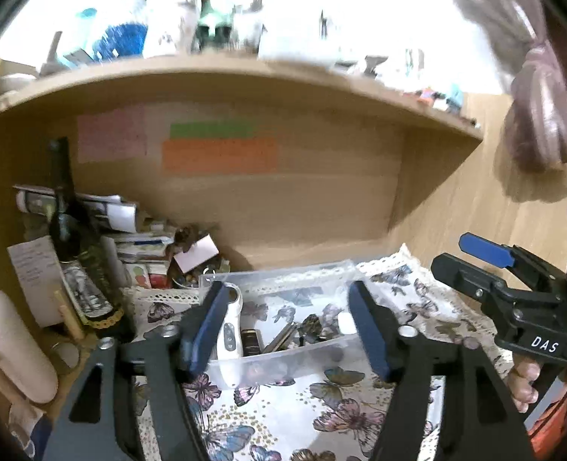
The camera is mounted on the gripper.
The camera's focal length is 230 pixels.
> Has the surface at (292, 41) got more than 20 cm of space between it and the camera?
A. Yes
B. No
B
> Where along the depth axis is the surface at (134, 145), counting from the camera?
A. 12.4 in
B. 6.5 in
A
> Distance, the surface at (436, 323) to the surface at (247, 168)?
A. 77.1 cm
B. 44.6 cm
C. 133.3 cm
B
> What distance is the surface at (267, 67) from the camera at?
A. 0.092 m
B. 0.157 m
B
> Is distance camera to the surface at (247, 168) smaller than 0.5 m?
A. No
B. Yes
B
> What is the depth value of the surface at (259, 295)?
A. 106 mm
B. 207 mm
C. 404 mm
C
